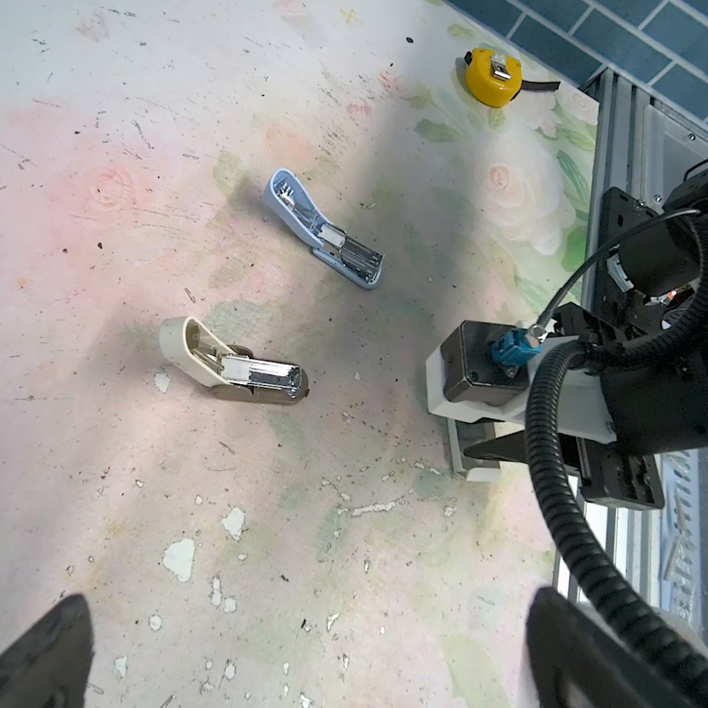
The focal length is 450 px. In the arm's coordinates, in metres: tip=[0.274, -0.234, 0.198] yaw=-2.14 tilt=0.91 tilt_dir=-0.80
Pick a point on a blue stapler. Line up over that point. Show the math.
Blue stapler: at (353, 257)
Where the gripper would land: (210, 579)
Error right in the image ≈ 0.092 m
Error up in the image ≈ 0.209 m
Image right, in the arm's axes = (cos(yaw), sin(yaw)) = (cos(-2.14), sin(-2.14)) = (-0.539, -0.842)
Image up, in the arm's axes = (-sin(yaw), cos(yaw)) = (0.842, -0.539)
Move = error right × image right + error up × image up = 0.092 × (-0.539, -0.842) + 0.209 × (0.842, -0.539) = (0.126, -0.190) m
Goal = tip + move = (0.274, -0.234) + (0.126, -0.190) = (0.400, -0.424) m
Length of the move = √(0.126² + (-0.190)²) = 0.228 m
Lined up to begin with (within 0.02 m)? 0.228 ≥ 0.02, so no
